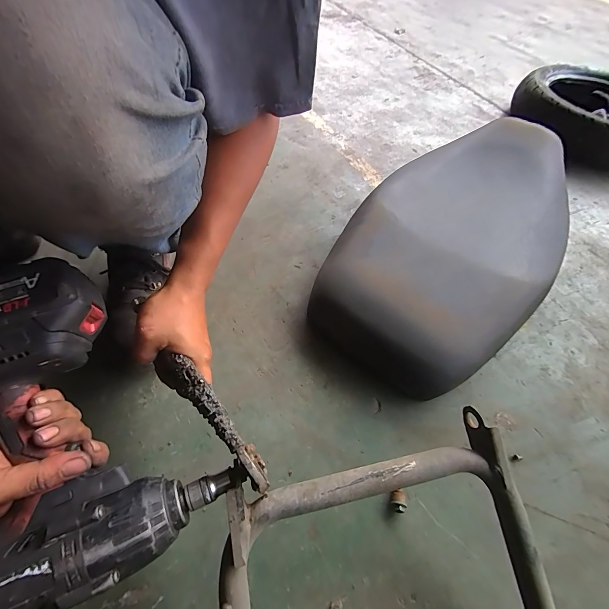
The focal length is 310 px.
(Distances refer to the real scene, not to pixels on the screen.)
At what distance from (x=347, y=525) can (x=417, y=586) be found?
90mm

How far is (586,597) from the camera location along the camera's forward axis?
352 millimetres

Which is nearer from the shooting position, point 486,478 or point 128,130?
point 128,130

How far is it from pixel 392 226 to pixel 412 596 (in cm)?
48.2

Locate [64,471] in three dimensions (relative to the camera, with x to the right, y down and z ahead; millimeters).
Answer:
(-179, 125, 219)

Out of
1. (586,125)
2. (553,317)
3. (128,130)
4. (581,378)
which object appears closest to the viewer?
(128,130)

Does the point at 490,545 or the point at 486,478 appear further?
the point at 490,545

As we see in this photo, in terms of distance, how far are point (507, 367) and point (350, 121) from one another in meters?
0.745

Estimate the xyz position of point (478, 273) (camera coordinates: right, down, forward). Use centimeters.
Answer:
(25.6, -4.4, 47.7)

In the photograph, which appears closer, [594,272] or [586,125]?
[594,272]

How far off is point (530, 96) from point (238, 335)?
1014 millimetres

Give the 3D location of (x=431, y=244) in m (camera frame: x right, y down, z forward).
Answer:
(0.200, -0.093, 0.508)

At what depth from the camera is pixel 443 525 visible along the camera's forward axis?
373 millimetres

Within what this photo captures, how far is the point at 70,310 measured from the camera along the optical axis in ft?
0.817

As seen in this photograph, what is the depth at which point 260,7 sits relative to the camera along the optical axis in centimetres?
22.2

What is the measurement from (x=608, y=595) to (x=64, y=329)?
0.621m

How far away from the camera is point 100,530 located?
0.692 feet

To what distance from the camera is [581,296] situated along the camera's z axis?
598 millimetres

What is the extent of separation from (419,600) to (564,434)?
29.7 centimetres

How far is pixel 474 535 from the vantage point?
0.368 m

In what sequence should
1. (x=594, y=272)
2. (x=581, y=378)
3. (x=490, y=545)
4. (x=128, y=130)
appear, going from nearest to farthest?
(x=128, y=130), (x=490, y=545), (x=581, y=378), (x=594, y=272)

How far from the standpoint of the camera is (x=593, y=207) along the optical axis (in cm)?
75.1

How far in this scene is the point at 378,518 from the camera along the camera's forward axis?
36.7 centimetres
